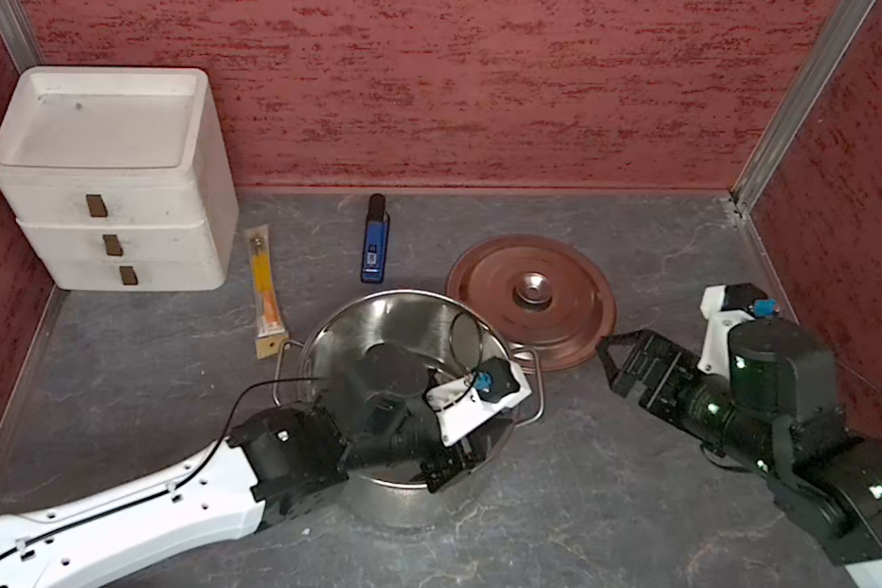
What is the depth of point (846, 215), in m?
1.011
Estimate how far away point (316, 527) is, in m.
0.863
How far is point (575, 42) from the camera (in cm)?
103.2
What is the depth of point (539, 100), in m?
1.119
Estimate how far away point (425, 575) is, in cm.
82.6
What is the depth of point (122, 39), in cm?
103.3
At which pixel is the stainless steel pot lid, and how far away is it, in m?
(549, 295), 1.068 m
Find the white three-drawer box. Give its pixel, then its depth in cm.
(114, 177), 91.4 cm
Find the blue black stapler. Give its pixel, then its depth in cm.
(378, 220), 113.3 cm
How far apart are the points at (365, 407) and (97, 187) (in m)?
0.572
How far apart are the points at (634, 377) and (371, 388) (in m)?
0.255
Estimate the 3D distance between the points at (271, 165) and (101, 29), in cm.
34.8
